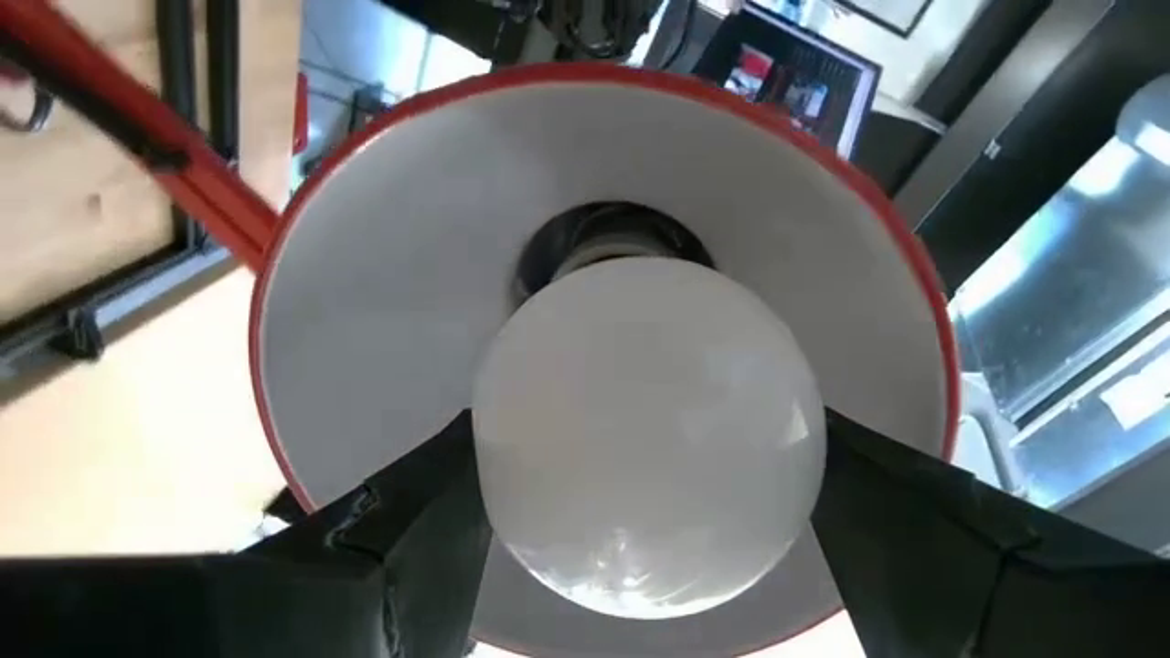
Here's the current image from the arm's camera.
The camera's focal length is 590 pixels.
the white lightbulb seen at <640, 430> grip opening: 5 centimetres
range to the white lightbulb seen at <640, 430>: 8 centimetres
